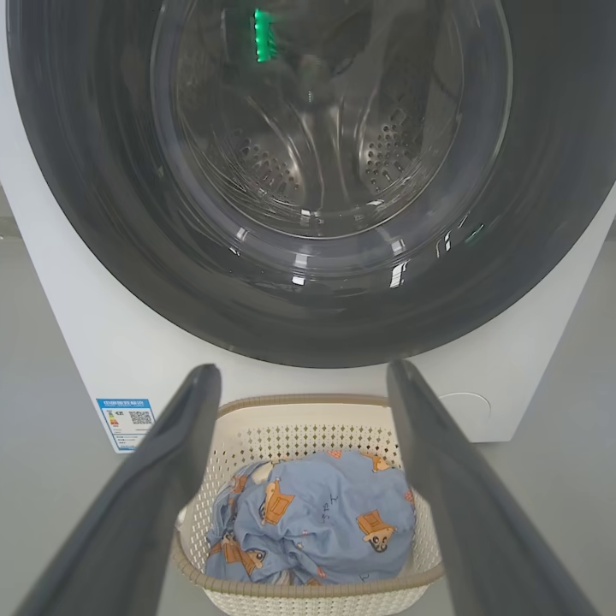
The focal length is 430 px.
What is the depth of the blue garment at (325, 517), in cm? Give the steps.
Real size ~ 23.1 cm
Edges: (212, 517), (413, 517)
Size in the image = 413 - 212 = 201 px
Distance = focal length * real size / size in the image = 430 * 23.1 / 201 = 49.4 cm
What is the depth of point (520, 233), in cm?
37.6
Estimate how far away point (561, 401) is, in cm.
70.2
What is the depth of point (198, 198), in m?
0.395
